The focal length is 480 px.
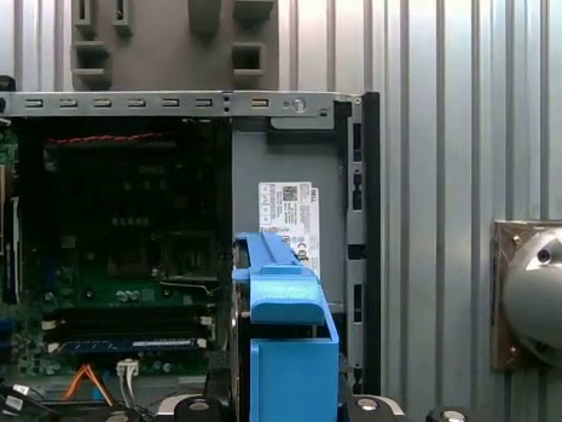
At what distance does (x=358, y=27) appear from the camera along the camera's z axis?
0.505 metres

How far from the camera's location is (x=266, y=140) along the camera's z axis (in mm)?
336

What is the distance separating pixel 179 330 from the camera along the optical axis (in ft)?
1.515

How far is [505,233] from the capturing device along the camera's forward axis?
533 mm

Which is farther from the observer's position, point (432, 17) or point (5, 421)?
point (432, 17)

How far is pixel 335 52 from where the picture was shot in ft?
1.648

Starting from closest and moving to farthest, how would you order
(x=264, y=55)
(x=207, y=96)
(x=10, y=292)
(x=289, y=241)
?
(x=207, y=96) → (x=289, y=241) → (x=10, y=292) → (x=264, y=55)

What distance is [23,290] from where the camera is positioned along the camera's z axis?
0.388 metres

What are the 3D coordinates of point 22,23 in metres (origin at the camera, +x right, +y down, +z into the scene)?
(-0.259, -0.188, 0.450)

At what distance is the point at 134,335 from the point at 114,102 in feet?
0.798

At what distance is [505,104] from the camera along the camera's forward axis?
0.535 metres

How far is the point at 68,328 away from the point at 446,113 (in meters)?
0.444

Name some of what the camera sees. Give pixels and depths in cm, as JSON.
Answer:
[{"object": "blue carrier bracket", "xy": [287, 364], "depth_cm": 11.1}]

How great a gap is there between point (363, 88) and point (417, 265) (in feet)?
0.645

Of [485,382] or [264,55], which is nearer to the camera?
[264,55]

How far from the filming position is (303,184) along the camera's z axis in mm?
342

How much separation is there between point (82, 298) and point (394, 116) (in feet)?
1.209

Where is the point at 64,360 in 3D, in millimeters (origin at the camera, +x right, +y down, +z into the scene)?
(-209, 145, 452)
